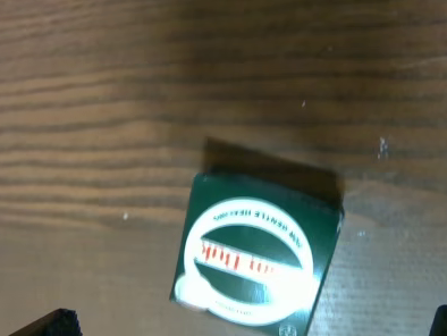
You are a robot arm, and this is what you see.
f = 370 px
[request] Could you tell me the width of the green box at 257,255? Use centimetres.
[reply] 6.2 centimetres
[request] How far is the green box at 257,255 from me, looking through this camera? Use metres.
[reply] 0.155 metres
